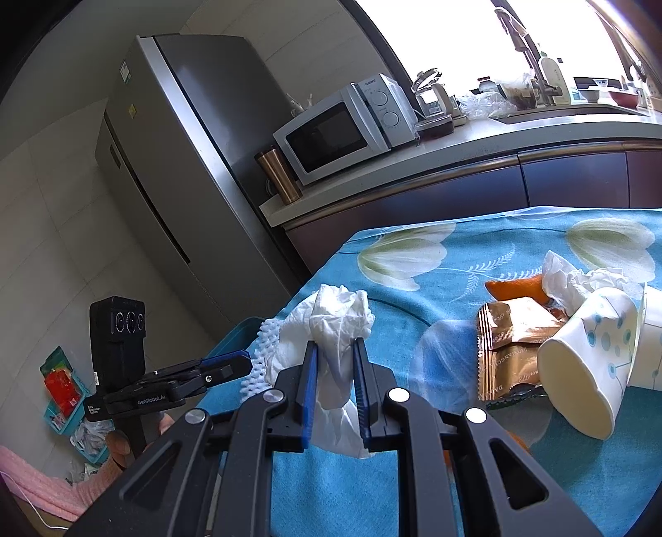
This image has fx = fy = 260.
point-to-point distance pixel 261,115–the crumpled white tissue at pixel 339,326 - 1063 millimeters
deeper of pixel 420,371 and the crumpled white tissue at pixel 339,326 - pixel 420,371
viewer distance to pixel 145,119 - 579 millimeters
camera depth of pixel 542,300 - 162 millimeters
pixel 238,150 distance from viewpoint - 741 millimeters
